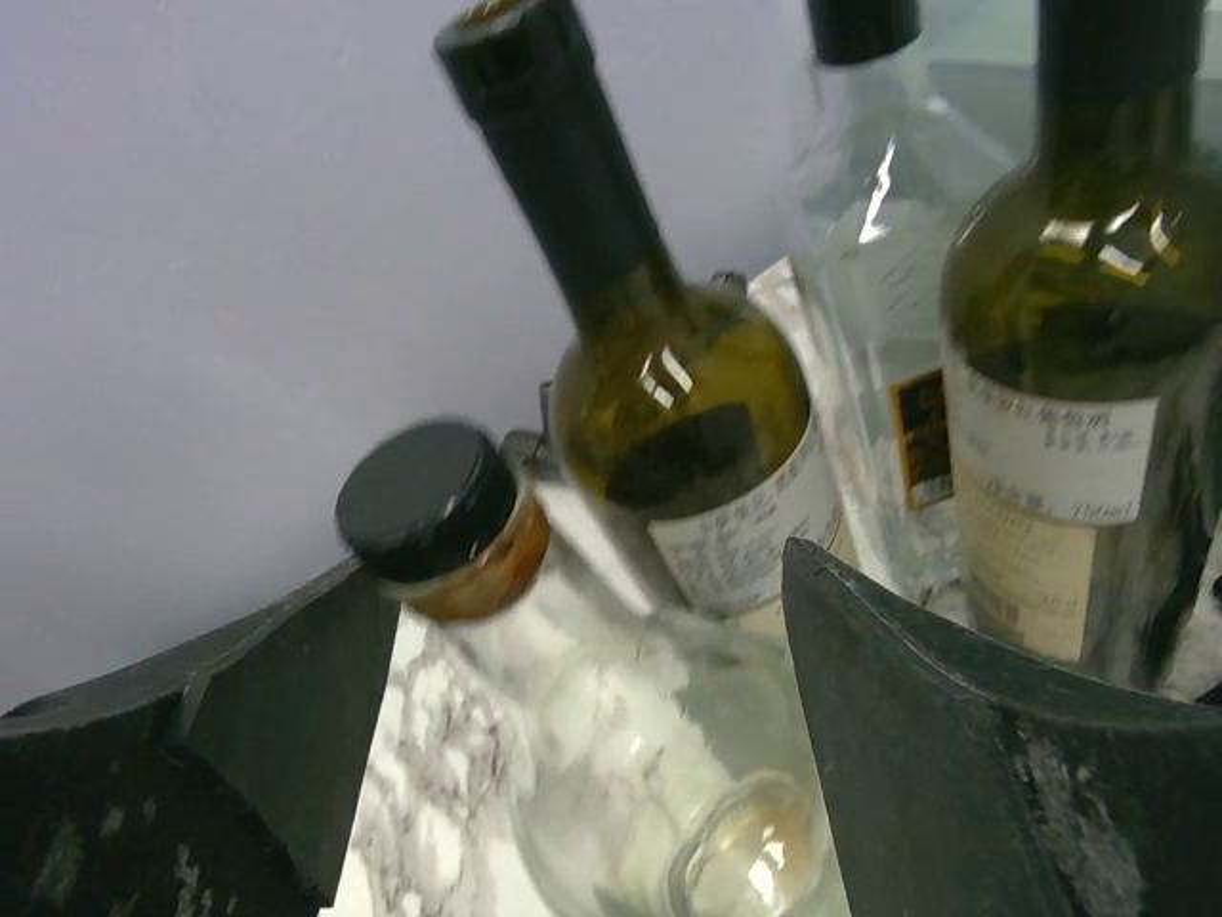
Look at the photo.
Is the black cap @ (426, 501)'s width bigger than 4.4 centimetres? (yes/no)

no

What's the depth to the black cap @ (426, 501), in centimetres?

11.2

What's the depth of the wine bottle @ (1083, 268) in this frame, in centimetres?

16.2

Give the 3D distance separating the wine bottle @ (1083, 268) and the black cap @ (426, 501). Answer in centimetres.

14.8

